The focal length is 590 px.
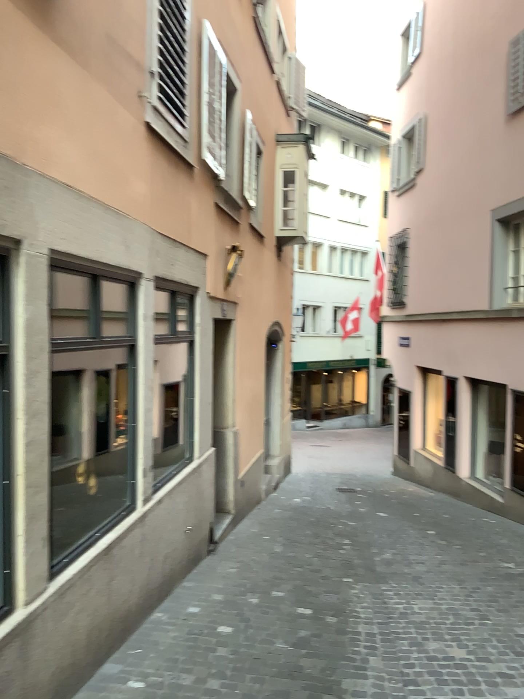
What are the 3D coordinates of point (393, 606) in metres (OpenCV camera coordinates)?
(1.01, 2.01, 4.54)

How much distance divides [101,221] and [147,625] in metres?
2.73

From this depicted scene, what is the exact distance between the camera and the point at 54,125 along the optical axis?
2.86 metres

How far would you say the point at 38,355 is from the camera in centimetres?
271

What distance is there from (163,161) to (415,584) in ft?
13.3

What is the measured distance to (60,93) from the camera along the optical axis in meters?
2.91

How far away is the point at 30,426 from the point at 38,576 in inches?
28.8

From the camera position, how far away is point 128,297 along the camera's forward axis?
3998 mm

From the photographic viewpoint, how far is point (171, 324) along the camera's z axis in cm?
477

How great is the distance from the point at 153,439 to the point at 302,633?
1.74 m

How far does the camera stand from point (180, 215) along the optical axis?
15.7 feet

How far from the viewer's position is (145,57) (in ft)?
13.2

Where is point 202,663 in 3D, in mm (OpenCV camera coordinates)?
(-372, 1923, 3564)

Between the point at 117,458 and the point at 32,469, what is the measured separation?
1.16 m

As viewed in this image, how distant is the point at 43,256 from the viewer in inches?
109

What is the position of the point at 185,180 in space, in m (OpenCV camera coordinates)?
(-0.65, -1.40, 4.91)

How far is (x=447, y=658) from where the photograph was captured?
12.3 ft

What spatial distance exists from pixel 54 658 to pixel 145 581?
49.6 inches
